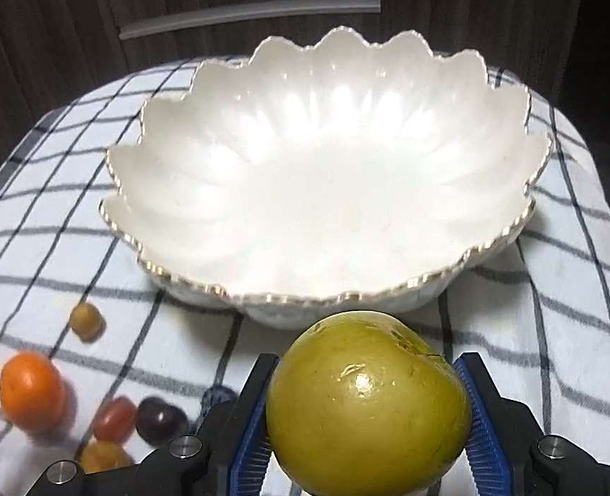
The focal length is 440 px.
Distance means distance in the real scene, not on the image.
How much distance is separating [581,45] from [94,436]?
0.941 meters

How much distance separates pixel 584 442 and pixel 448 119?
0.245 m

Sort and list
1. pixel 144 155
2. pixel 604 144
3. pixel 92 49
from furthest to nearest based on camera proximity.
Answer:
pixel 92 49 > pixel 604 144 > pixel 144 155

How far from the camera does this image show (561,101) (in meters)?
0.803

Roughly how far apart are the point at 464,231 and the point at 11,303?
0.333 m

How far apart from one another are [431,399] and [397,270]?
0.173m

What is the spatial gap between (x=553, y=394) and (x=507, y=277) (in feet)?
0.264

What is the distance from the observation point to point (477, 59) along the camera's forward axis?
0.965 feet

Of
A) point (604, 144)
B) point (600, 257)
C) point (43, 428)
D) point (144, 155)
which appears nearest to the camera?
point (43, 428)

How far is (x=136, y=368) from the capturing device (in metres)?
0.241

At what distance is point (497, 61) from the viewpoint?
2.691 feet

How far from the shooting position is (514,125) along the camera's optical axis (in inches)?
10.03

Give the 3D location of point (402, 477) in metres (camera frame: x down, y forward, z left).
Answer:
(0.045, 0.075, -0.018)

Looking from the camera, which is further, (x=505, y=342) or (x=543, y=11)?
(x=543, y=11)

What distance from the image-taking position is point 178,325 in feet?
0.847

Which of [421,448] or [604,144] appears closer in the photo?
[421,448]

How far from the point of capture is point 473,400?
0.087 metres

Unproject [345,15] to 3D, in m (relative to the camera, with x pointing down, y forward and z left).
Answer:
(-0.470, 0.796, -0.069)

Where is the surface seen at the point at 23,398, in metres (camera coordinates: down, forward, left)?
(0.082, 0.197, 0.160)

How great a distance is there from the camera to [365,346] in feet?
0.282

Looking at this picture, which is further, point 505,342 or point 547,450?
point 505,342

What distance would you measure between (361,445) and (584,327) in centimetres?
19.5

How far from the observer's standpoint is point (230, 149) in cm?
35.0
